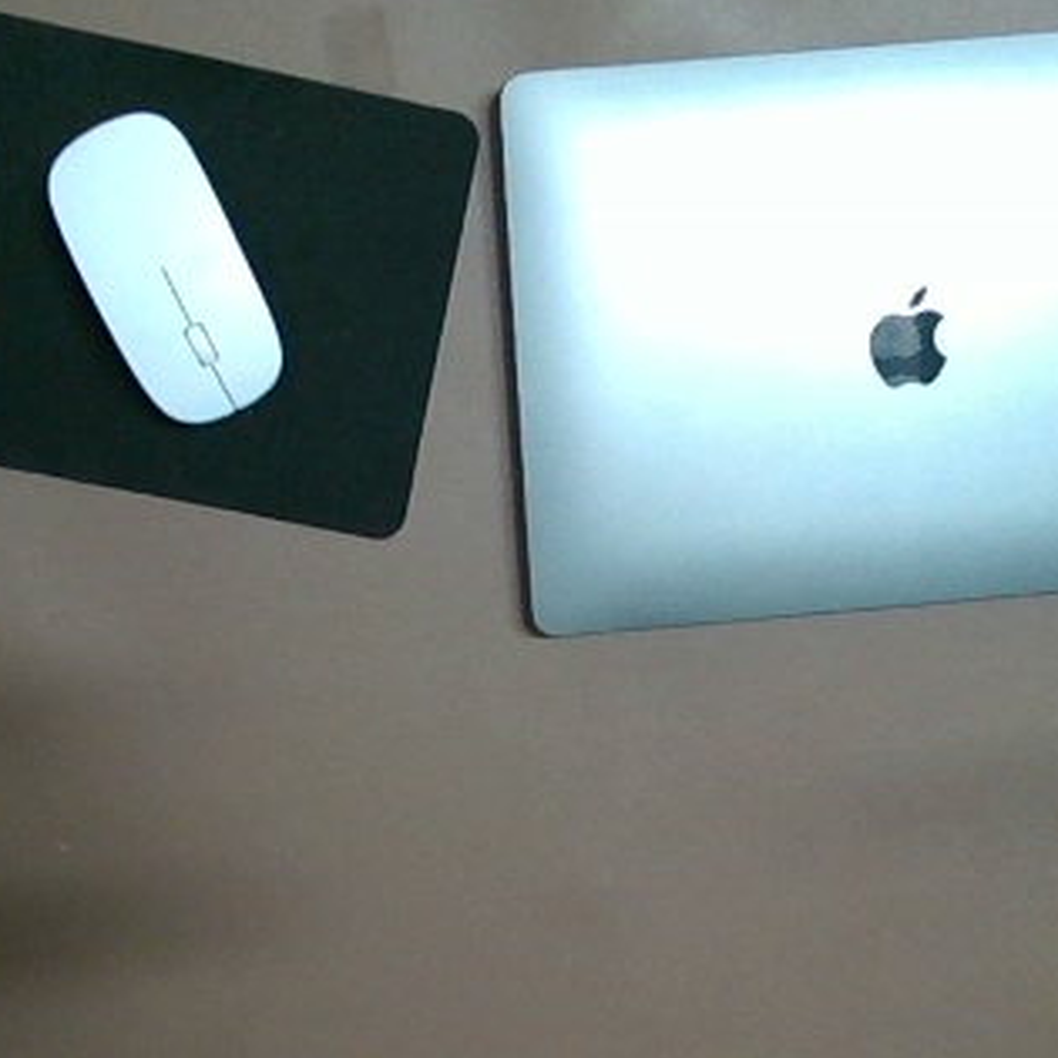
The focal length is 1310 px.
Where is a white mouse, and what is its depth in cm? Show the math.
Pixel: (139, 216)
Opposite edges: (95, 127), (236, 410)
Apparent size = √((236 - 95)² + (410 - 127)²) = 316 px
Real size ≈ 11.0 cm
Depth = focal length · real size / apparent size = 1310 · 11.0 / 316 = 45.6 cm
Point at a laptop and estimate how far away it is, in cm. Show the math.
Pixel: (888, 324)
Opposite edges: (894, 47), (937, 600)
Apparent size = √((937 - 894)² + (600 - 47)²) = 555 px
Real size ≈ 20.9 cm
Depth = focal length · real size / apparent size = 1310 · 20.9 / 555 = 49.3 cm
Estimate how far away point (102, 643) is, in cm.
52.7
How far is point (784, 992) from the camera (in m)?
0.575
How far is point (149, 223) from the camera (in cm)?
46.7
